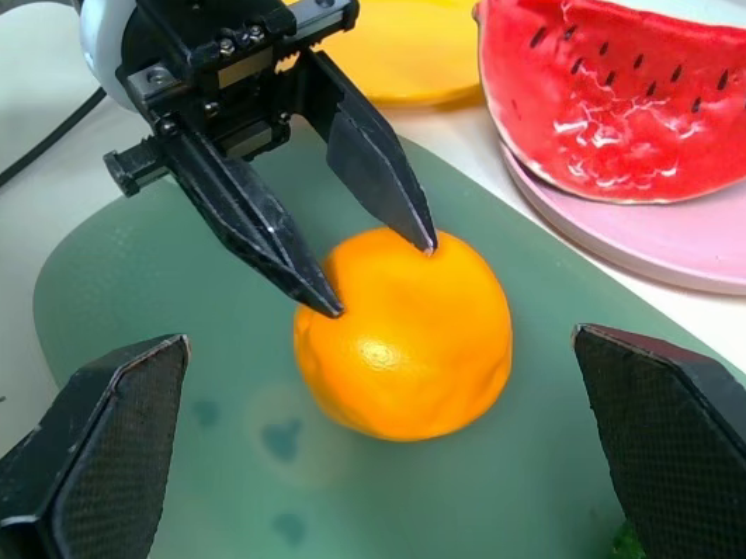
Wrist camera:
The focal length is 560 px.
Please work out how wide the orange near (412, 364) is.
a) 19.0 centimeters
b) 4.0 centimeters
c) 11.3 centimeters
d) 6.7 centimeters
d
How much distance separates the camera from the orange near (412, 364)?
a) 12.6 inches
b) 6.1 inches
b
